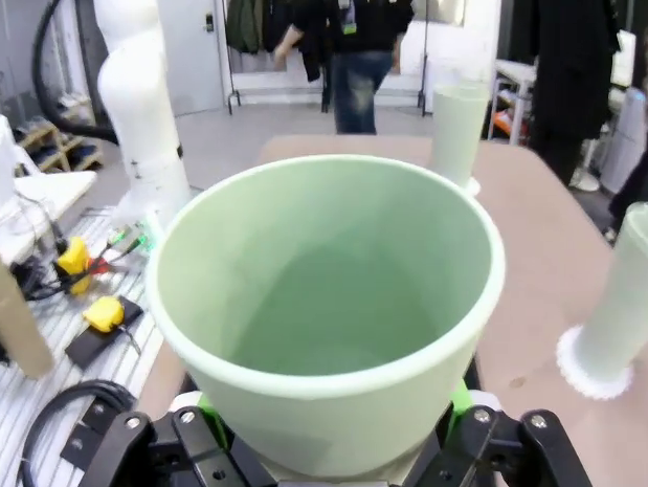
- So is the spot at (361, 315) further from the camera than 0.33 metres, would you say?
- no
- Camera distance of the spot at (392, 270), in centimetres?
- about 12.4 centimetres
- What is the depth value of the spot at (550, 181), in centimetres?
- about 56.6 centimetres
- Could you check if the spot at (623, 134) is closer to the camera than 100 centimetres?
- no
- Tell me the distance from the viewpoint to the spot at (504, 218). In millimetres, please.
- about 500 millimetres
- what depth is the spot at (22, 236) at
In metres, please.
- about 0.621 metres
